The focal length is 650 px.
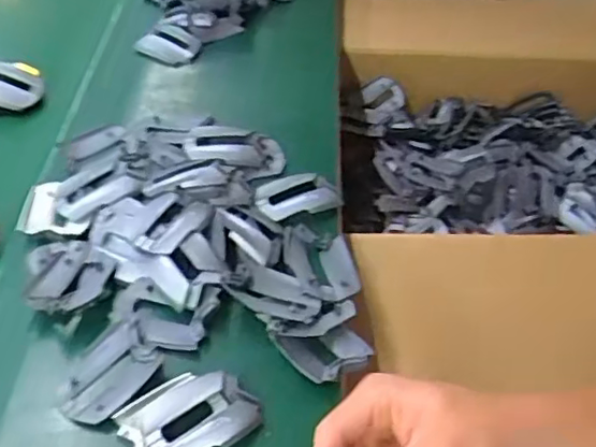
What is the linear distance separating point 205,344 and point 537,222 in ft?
1.684

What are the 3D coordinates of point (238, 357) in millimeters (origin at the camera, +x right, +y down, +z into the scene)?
(-47, 107, 521)

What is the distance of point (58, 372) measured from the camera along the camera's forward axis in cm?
49.8

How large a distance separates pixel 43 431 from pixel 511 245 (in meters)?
0.444

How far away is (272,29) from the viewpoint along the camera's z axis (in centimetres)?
88.3

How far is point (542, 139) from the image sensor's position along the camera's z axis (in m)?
0.906

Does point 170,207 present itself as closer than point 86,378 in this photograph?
No

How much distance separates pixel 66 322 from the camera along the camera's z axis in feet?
1.769

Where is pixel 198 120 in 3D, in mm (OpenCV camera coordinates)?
(-108, -111, 702)

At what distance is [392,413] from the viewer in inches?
13.81

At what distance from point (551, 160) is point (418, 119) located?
192 millimetres

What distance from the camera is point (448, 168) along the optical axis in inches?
34.31

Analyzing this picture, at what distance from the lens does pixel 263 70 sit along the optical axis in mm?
848

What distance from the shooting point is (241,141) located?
0.667 meters

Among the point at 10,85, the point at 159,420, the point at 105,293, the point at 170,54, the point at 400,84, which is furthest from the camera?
the point at 400,84

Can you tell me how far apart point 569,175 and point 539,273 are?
0.324 meters

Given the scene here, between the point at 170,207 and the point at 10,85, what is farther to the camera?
the point at 10,85

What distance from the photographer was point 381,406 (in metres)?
0.352

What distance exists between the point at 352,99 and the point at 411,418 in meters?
0.638

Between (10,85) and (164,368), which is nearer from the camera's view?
(164,368)

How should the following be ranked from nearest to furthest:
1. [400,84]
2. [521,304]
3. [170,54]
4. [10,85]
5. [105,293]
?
[105,293]
[521,304]
[10,85]
[170,54]
[400,84]

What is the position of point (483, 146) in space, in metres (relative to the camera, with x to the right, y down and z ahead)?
(0.257, -0.107, 0.898)

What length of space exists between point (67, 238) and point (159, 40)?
331 mm
